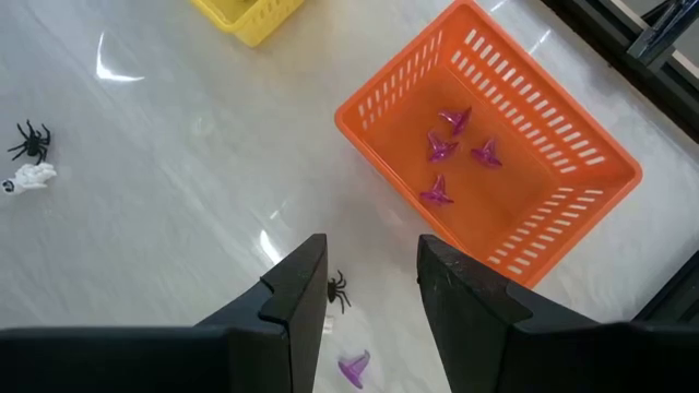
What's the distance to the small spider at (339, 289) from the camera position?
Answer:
It's about 25.9 centimeters away.
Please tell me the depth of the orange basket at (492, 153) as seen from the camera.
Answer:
The orange basket at (492, 153) sits about 26.0 centimeters away.
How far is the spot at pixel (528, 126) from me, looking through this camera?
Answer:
It's about 24.7 centimeters away.
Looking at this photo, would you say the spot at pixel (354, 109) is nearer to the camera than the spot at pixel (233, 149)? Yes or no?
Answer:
yes
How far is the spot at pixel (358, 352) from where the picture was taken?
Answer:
It's roughly 25.8 centimeters from the lens.
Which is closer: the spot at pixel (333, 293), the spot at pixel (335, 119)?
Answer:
The spot at pixel (335, 119) is closer to the camera.
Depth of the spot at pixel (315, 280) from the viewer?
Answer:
Roughly 8.0 centimeters.
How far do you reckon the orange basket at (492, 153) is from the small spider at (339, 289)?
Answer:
Just about 15.0 centimeters.
